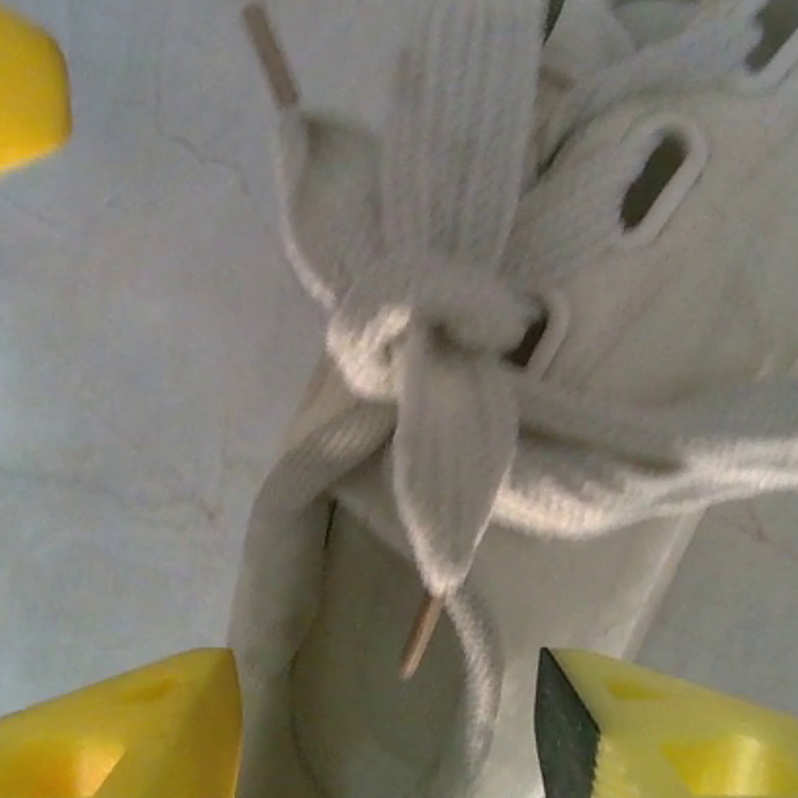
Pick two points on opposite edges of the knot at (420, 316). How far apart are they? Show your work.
True span ≈ 2.4 cm
Edge pixels: (331, 352), (506, 282)
Span in pixels = √((506 - 331)² + (352 - 282)²) = 188 px
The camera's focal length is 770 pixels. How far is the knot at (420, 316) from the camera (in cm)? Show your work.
Depth = focal length × true span / span in pixels = 770 × 2.4 / 188 = 9.8 cm
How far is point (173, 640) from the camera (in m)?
0.241
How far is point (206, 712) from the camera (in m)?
0.078
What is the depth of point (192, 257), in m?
0.232
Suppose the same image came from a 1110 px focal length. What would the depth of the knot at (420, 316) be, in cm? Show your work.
Depth = focal length × true span / span in pixels = 1110 × 2.4 / 188 = 14.2 cm
